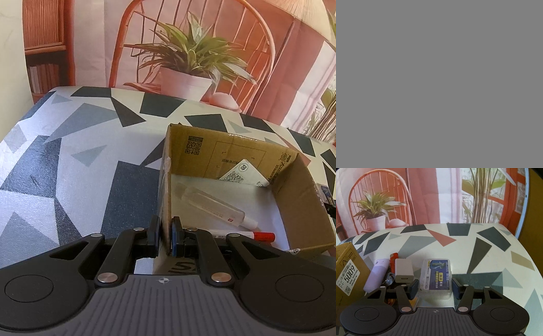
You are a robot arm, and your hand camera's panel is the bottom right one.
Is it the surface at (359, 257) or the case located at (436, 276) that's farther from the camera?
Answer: The surface at (359, 257)
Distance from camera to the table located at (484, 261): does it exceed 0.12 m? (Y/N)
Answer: Y
